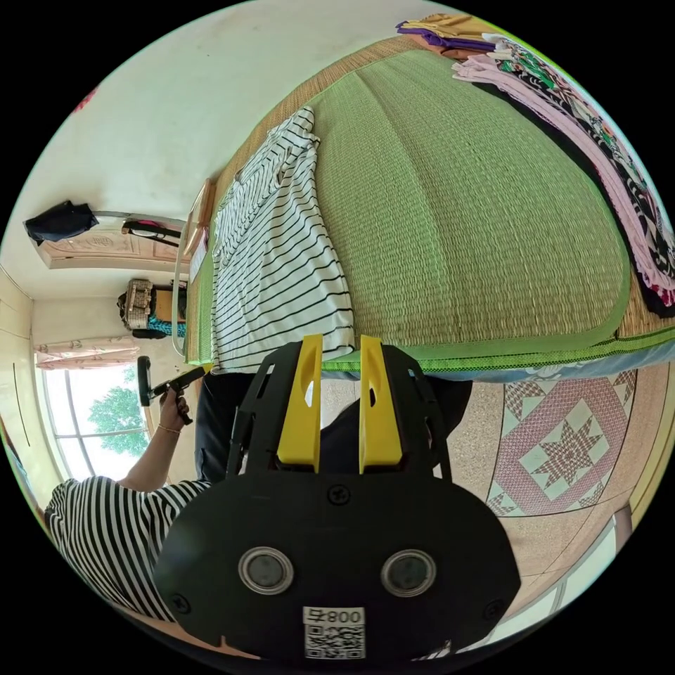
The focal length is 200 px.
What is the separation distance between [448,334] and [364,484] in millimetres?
171

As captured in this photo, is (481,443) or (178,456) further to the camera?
(178,456)

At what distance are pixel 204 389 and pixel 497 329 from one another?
748mm

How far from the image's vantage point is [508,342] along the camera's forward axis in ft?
0.461

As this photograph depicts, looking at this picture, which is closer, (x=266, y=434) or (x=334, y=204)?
(x=266, y=434)

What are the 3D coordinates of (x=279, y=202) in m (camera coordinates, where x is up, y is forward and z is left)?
(0.309, 0.358, 0.135)

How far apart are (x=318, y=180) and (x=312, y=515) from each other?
1.446 feet

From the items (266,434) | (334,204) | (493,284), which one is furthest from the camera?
(334,204)

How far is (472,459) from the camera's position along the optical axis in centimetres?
62.9

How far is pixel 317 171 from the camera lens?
30.3 cm

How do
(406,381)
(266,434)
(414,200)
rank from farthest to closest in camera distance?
(414,200), (406,381), (266,434)

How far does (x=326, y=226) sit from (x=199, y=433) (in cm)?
64.7

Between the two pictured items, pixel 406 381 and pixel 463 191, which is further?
pixel 463 191

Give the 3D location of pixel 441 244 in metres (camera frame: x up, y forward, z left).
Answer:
(0.104, 0.177, -0.106)

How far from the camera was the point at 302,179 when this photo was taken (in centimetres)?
31.9

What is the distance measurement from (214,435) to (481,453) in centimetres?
95.4

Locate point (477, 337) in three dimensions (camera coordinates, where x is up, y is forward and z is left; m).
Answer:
(0.006, 0.159, -0.129)

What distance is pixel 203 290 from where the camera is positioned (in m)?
0.788

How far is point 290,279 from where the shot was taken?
0.334 metres

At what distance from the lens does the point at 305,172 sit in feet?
1.021

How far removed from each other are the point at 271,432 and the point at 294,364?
0.119 feet

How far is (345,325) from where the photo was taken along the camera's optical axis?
9.75 inches

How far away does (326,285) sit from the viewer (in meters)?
0.272
